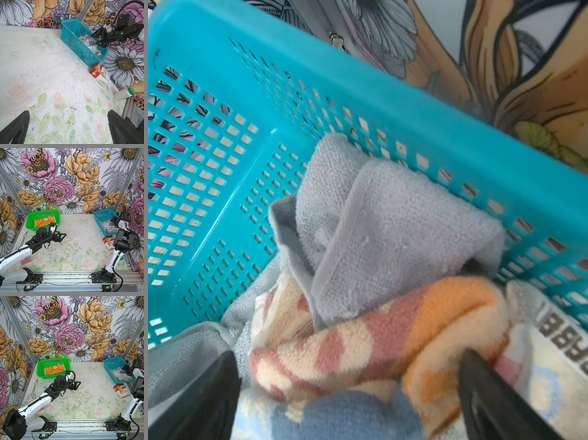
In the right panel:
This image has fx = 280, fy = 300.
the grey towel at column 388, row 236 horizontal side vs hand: right
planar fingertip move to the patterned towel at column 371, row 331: 0.010 m right, then 0.003 m up
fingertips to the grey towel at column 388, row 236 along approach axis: 0.031 m
